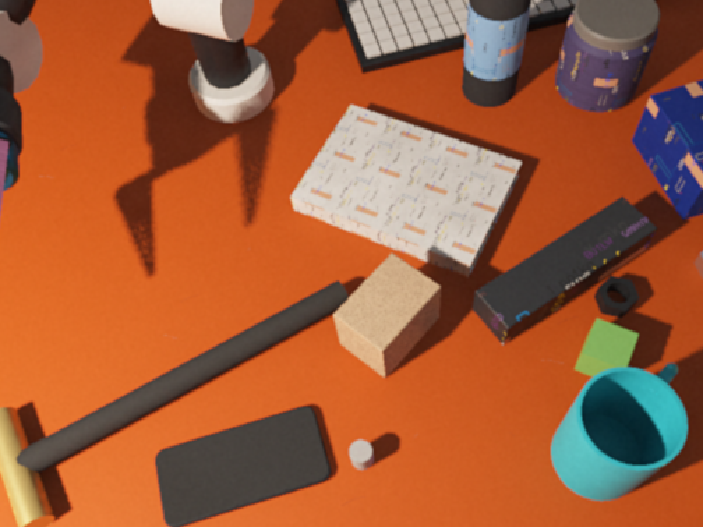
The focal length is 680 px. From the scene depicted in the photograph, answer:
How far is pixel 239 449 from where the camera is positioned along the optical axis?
582 mm

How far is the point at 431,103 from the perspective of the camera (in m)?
0.773

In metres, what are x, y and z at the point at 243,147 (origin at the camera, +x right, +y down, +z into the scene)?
(-0.118, -0.126, 0.764)

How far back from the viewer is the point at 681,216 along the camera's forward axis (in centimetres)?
67.0

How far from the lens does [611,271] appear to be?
0.642m

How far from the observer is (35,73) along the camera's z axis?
2.095ft

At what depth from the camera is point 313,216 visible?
70.8 centimetres

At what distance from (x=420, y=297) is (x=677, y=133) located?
29.3 cm

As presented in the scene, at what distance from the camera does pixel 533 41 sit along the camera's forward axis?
2.652ft

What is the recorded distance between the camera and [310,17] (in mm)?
860

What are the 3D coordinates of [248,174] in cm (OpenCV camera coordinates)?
(-11.0, -9.4, 74.4)

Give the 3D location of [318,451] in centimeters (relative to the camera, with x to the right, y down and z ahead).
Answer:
(-2.8, 16.0, 57.5)

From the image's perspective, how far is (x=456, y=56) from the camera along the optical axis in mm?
806
